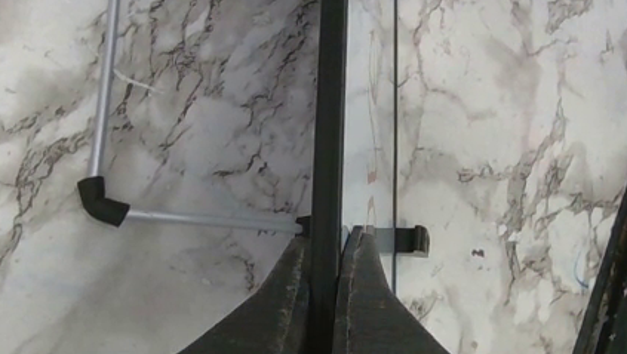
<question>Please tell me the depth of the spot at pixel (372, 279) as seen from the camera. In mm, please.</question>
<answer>Roughly 115mm</answer>
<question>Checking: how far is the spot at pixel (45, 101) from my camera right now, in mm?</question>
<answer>Roughly 288mm</answer>
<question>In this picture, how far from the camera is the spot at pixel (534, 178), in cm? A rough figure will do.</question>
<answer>Roughly 41cm</answer>
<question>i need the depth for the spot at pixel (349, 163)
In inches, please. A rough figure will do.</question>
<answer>Roughly 5in</answer>
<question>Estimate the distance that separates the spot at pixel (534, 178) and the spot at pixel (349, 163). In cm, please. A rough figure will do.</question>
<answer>Roughly 32cm</answer>
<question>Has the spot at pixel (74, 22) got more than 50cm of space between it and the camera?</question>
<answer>No</answer>
